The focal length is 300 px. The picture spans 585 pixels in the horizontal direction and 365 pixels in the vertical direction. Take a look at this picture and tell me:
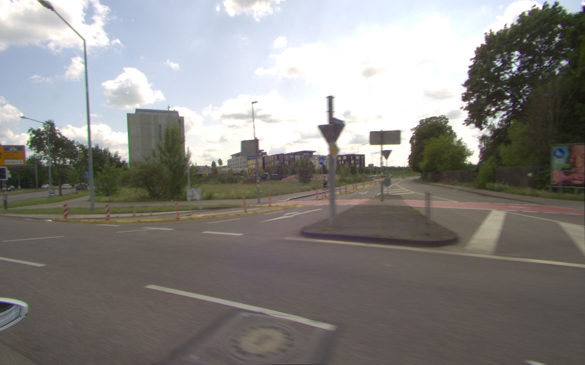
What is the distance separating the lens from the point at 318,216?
12.3 meters

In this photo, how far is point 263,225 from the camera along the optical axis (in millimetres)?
10333

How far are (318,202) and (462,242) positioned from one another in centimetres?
1310

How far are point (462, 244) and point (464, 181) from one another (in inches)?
1455

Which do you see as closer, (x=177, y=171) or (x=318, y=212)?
(x=318, y=212)

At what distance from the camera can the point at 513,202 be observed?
17.9 meters

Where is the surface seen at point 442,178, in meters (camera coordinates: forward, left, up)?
(52.59, -26.39, 1.66)

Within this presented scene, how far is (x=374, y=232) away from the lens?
775 cm

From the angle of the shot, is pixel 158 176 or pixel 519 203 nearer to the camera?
pixel 519 203

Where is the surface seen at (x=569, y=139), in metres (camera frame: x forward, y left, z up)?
(22.44, -20.77, 3.49)

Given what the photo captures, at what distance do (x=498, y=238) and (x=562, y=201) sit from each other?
13139 mm

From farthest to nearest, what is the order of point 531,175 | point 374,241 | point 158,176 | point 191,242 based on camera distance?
point 158,176
point 531,175
point 191,242
point 374,241

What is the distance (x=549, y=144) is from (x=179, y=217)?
83.2 ft

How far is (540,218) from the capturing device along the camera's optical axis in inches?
434

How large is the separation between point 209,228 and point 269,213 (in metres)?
4.55

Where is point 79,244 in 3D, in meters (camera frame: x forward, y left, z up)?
(7.71, 5.51, -1.39)

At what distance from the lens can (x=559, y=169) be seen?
66.7ft

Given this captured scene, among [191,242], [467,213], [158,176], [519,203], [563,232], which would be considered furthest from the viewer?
[158,176]

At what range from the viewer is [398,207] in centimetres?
1351

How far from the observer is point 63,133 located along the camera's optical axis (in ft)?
143

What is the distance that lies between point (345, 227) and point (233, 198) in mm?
17219

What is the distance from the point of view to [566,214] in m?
12.2

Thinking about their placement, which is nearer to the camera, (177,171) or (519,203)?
(519,203)
